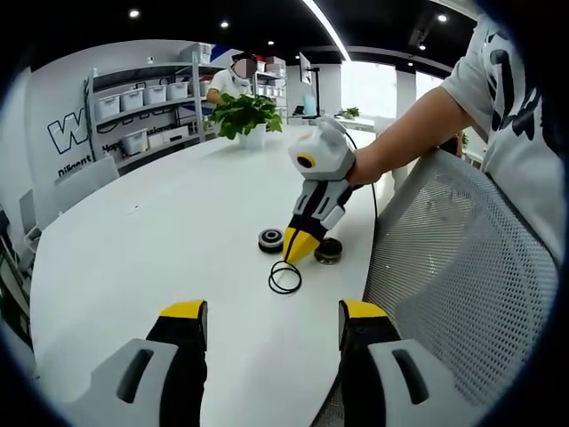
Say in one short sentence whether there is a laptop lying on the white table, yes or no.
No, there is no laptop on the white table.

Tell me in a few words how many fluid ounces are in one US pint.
16 fluid ounces

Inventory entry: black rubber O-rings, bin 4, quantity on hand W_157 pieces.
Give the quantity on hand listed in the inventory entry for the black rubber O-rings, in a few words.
W_157 pieces

Checking: how far is the wheels at 271,239 from point 249,216?
Estimated: 4.3 inches.

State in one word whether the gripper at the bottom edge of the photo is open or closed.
Open

Has the wheels at 271,239 got more than 30 inches of space between it and the camera? Return a boolean.
False

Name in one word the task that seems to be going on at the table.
Grasping

